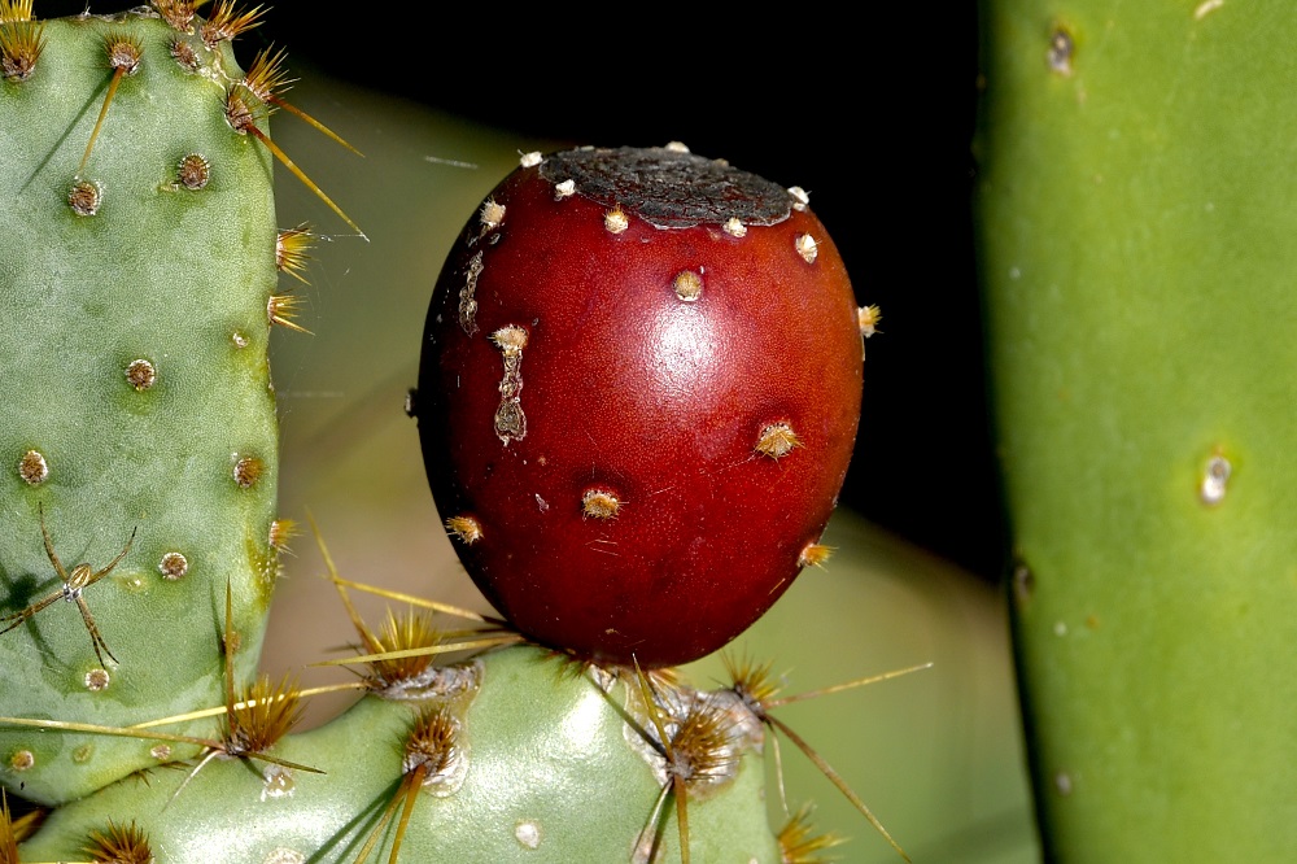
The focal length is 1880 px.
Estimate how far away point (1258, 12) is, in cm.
22.3
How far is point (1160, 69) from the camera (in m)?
0.226
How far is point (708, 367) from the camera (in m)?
0.193
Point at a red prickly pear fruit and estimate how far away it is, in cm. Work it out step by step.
Location: (637, 400)
Opposite edges: (621, 660), (656, 151)
Apparent size = √((656 - 621)² + (660 - 151)²) = 510 px
True size ≈ 5.4 cm
Depth = focal length · true size / apparent size = 1880 · 5.4 / 510 = 19.9 cm
